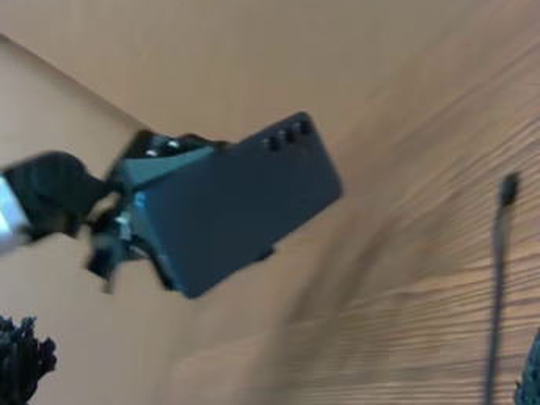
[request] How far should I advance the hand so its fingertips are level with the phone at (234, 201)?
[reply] 9.0 in
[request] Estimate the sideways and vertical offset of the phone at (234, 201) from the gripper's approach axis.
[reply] left by 1.4 in, then down by 3.8 in
